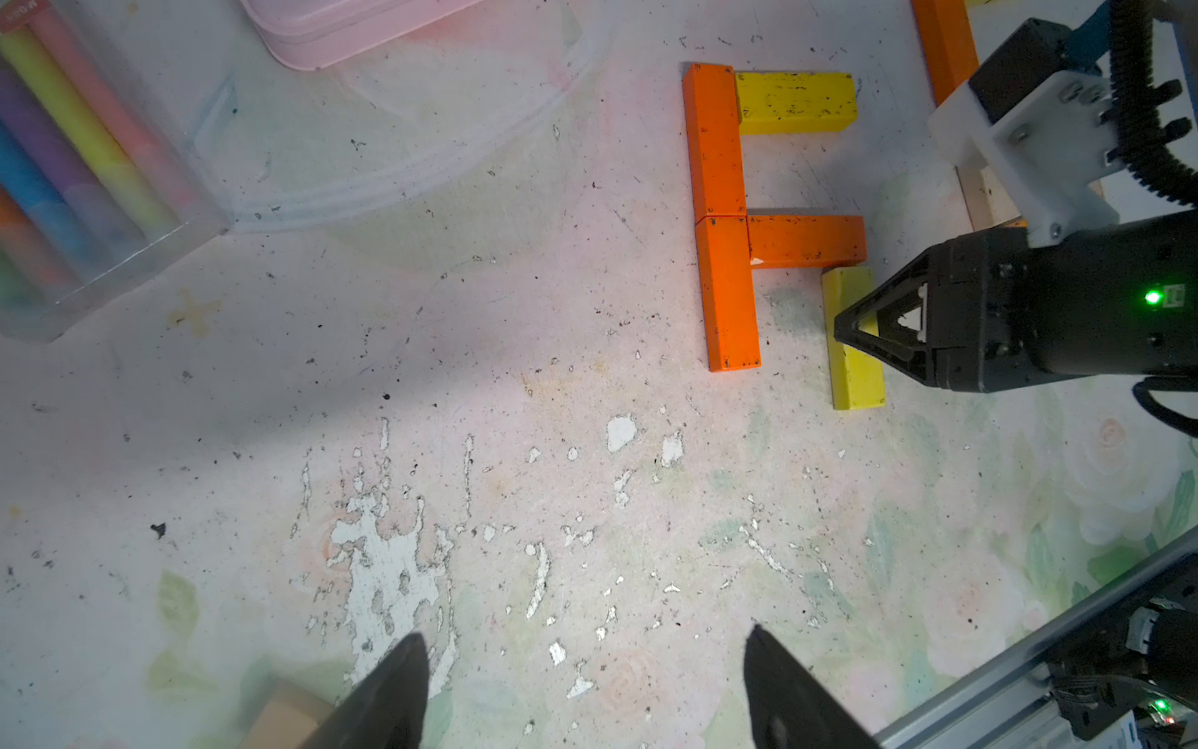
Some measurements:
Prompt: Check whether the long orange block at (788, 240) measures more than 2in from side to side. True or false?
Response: False.

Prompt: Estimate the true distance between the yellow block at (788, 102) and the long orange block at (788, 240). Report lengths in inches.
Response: 3.3in.

